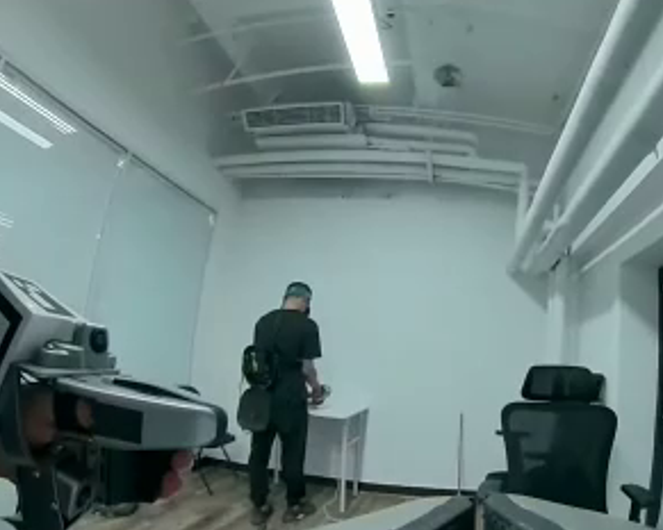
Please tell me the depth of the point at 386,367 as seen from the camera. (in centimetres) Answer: 289.8 cm, roughly.
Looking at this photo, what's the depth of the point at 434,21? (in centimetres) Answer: Somewhere near 218.9 cm.
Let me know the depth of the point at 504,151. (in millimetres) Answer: The depth is 2906 mm.
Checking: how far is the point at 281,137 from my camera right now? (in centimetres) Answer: It's 319.1 cm away.
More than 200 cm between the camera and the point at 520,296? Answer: yes
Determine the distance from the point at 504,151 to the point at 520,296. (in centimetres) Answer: Roughly 139.6 cm in a straight line.
